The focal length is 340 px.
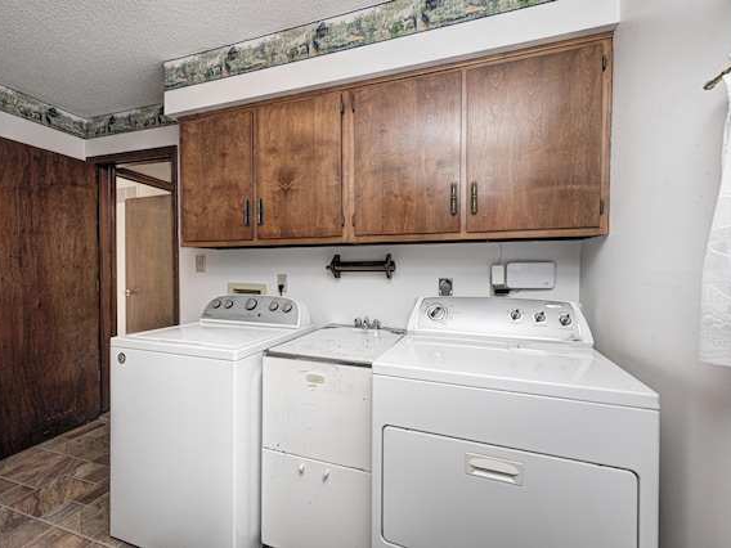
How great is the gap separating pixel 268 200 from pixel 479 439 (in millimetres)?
1454

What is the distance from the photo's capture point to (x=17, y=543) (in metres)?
1.48

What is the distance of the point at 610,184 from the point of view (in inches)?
54.0

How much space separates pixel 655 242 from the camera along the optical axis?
1064 mm

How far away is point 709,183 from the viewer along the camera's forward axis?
2.78 ft

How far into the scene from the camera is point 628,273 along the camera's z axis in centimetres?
123

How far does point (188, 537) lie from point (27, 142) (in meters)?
2.91

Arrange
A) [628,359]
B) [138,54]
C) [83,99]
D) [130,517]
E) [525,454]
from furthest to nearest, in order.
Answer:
1. [83,99]
2. [138,54]
3. [130,517]
4. [628,359]
5. [525,454]

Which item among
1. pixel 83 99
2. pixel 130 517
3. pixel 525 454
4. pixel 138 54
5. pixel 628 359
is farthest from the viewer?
pixel 83 99

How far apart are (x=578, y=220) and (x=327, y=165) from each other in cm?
112

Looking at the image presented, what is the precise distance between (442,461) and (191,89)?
2.23m

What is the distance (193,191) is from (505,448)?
76.6 inches

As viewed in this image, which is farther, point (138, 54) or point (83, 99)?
point (83, 99)

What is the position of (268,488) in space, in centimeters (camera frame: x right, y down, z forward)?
(-41, 90, 142)

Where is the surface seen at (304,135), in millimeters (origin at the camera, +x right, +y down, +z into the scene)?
(-315, -704, 1727)

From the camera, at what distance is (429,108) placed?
5.05ft

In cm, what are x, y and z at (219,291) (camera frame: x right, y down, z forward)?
(-102, 12, 234)

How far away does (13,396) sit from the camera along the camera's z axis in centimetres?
218

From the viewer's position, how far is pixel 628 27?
1.24 meters

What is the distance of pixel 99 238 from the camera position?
273cm

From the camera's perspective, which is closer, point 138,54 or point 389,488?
point 389,488

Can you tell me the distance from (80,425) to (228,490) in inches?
84.5

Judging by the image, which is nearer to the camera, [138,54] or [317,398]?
[317,398]
